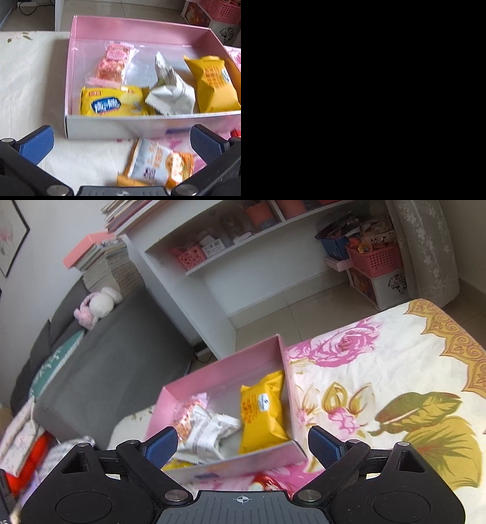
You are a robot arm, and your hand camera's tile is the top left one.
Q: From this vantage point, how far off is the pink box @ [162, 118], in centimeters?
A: 22.2 centimeters
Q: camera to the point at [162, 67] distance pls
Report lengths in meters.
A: 0.262 meters
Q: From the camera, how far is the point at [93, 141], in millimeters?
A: 242 millimeters
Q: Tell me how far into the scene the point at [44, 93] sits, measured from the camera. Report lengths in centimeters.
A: 27.3 centimeters
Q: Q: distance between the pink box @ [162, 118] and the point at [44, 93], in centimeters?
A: 15.2 centimeters
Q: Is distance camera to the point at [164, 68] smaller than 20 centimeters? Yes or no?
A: no
